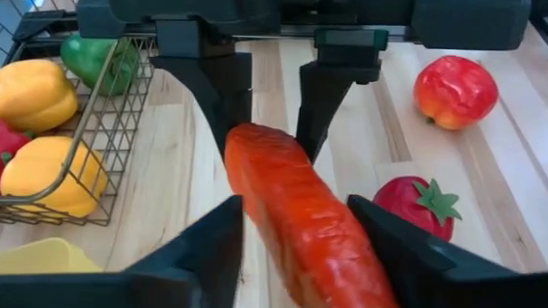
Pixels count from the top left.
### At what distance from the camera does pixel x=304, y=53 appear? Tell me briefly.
Pixel x=304, y=53 lies at roughly 43.5 centimeters from the camera.

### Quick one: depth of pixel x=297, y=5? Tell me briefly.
Looking through the camera, pixel x=297, y=5 is about 13.2 centimeters away.

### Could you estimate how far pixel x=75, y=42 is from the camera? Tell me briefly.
Pixel x=75, y=42 has a depth from the camera of 35.6 centimeters.

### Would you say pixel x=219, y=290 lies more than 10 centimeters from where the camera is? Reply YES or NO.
NO

